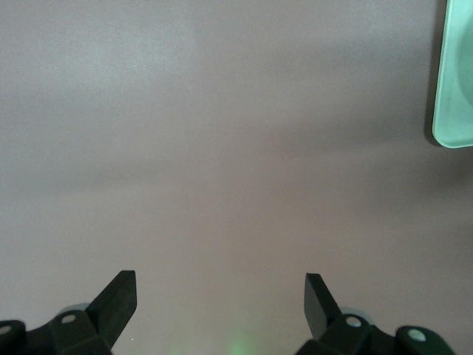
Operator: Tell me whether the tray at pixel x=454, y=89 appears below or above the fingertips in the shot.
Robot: Above.
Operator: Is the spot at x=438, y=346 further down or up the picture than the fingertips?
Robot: Down.
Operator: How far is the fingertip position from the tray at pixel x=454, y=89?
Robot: Roughly 41.8 centimetres.
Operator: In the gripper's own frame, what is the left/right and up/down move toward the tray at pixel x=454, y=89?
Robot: 30.2 centimetres to the right, then 16.6 centimetres up.
